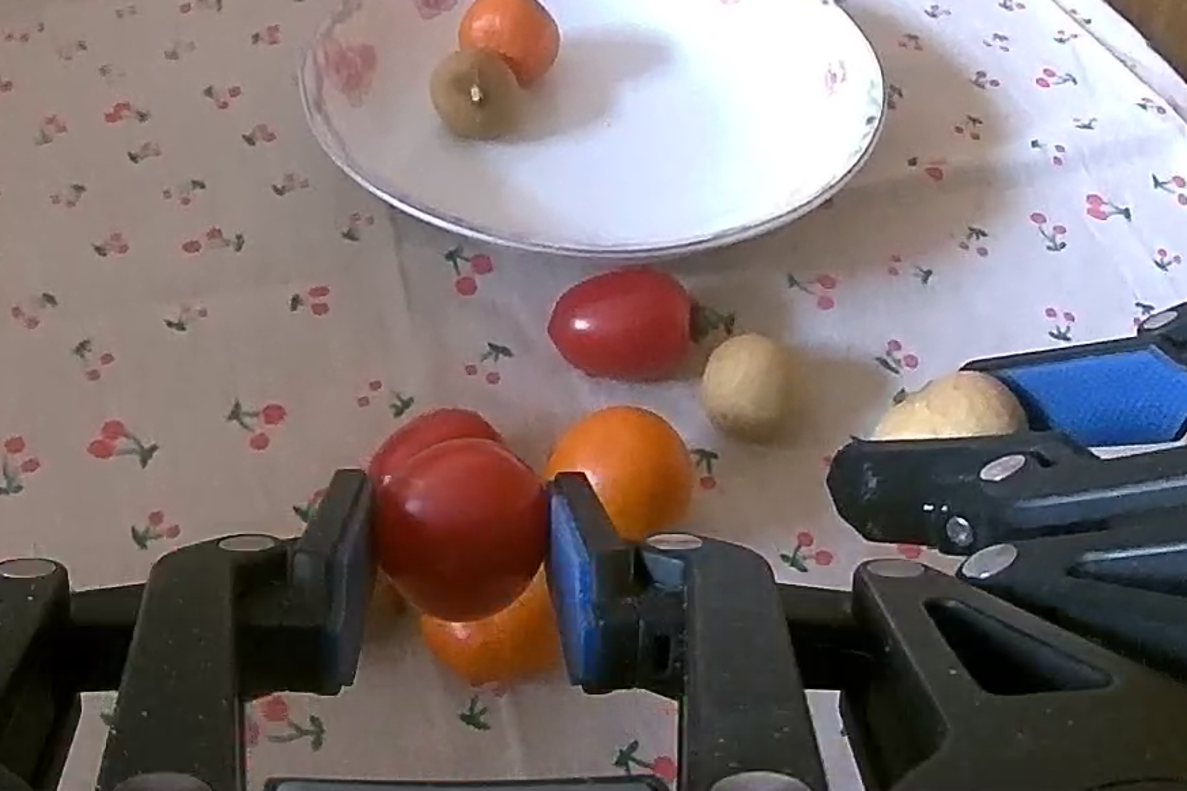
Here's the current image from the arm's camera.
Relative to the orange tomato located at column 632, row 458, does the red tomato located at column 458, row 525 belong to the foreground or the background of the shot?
the foreground

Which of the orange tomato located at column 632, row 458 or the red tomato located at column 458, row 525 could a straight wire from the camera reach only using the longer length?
the orange tomato

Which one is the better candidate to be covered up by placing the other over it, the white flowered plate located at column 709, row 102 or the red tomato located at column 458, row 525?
the red tomato

